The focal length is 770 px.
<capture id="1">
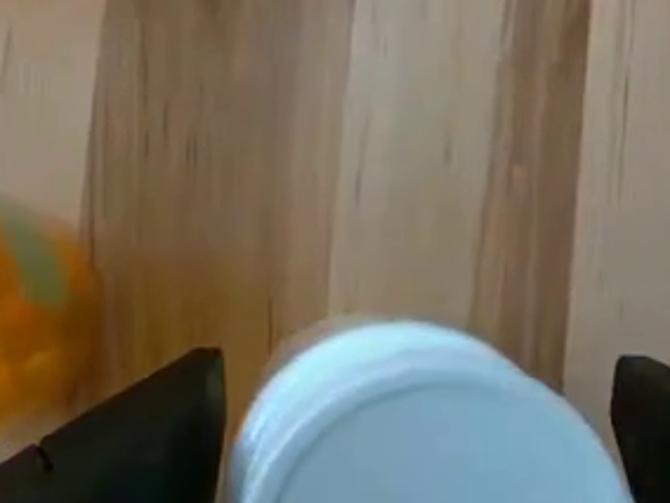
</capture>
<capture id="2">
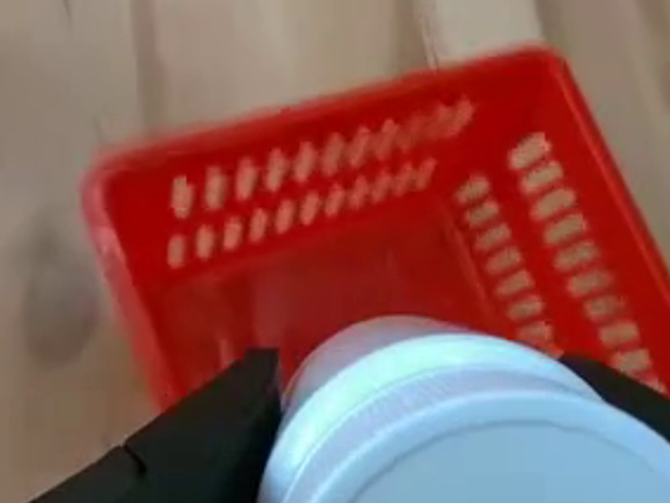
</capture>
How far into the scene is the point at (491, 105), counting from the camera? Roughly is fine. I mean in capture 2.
180 mm.
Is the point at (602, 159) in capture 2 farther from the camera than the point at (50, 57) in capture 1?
Yep.
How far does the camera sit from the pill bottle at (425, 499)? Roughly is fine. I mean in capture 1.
65 mm.
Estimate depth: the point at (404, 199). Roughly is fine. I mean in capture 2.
208 mm.
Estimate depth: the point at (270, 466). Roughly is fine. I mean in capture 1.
65 mm.
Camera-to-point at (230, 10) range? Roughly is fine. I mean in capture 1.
137 mm.
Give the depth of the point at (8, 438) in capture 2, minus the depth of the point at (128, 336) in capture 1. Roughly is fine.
40 mm.
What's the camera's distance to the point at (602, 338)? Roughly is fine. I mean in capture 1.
137 mm.
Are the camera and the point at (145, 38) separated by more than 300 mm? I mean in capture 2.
Nope.
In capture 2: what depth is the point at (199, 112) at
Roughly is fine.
209 mm.
